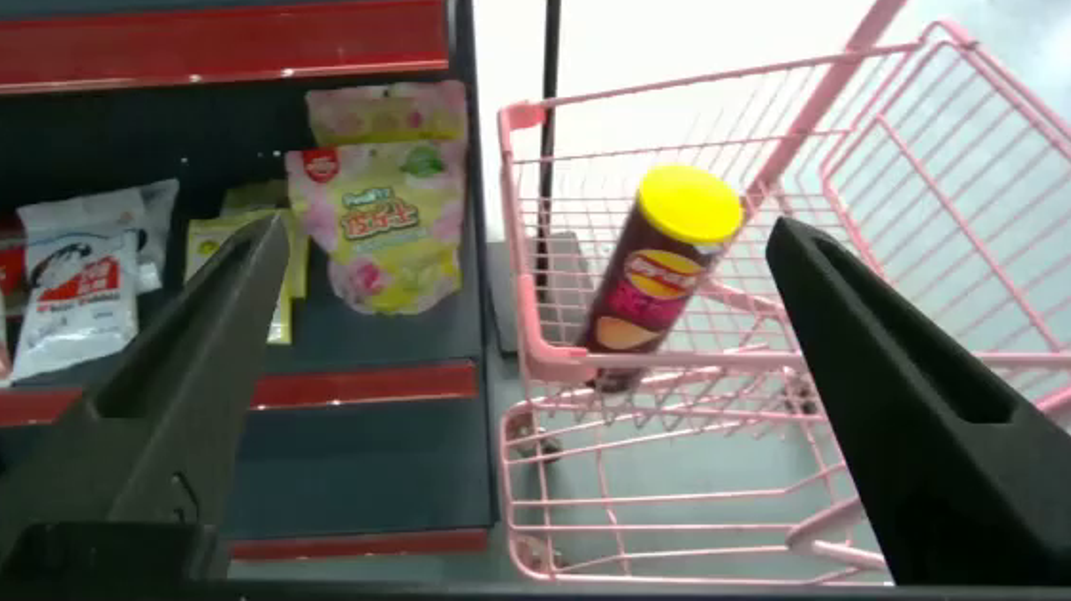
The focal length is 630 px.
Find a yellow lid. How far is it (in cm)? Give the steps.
Pixel: (692, 205)
Edge pixels: (640, 189), (740, 222)
Size in the image = sqrt((740 - 640)^2 + (222 - 189)^2) = 105 px
Actual size: about 6.5 cm
Distance from the camera = focal length * actual size / size in the image = 630 * 6.5 / 105 = 39.0 cm
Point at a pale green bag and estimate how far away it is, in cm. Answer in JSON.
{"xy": [375, 191], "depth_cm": 62.6}
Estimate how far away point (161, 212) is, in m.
0.807
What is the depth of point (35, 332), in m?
0.696
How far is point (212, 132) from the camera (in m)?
0.791
